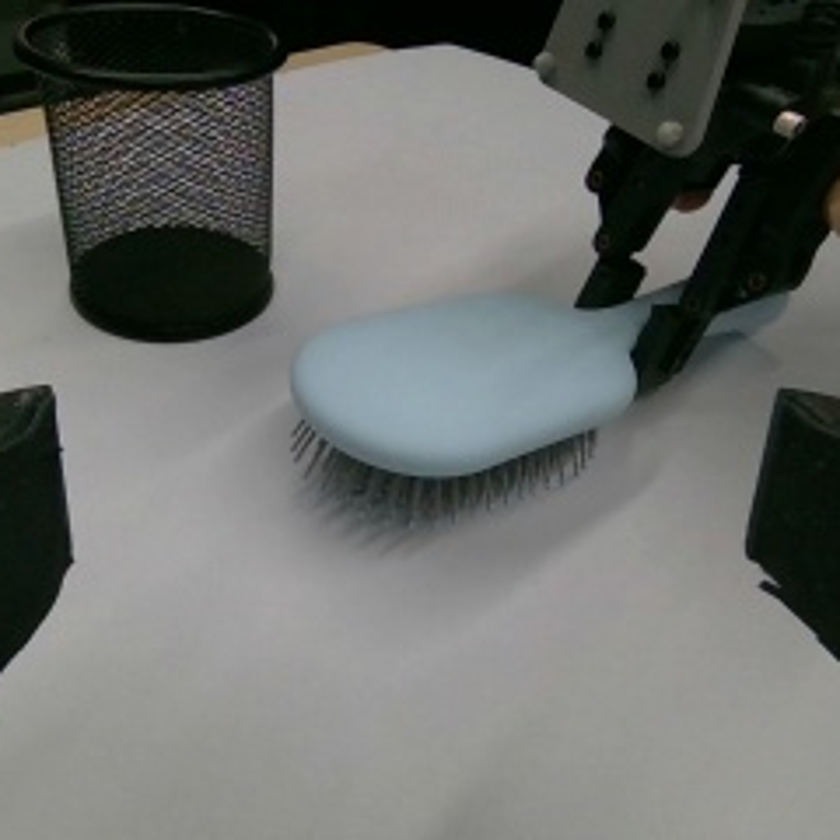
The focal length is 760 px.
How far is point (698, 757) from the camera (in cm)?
18.4
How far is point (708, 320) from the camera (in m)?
0.254
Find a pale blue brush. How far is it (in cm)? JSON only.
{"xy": [460, 376], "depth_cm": 22.7}
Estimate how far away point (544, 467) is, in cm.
25.7
